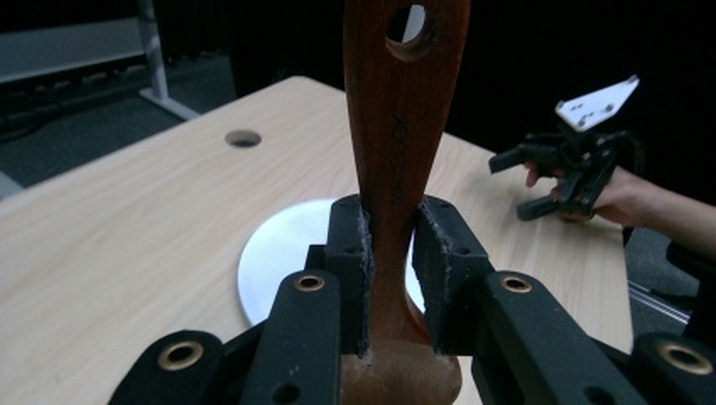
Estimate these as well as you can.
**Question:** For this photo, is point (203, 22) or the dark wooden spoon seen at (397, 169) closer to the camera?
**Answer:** The dark wooden spoon seen at (397, 169).

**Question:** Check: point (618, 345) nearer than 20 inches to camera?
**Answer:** Yep.

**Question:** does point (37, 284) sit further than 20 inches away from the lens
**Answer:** Nope.

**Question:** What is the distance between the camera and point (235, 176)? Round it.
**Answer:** 18 inches.

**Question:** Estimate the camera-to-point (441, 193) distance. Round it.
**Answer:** 20 inches.

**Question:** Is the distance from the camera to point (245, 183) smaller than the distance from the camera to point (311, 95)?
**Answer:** Yep.

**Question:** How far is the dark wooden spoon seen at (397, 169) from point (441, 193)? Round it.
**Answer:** 17 inches.

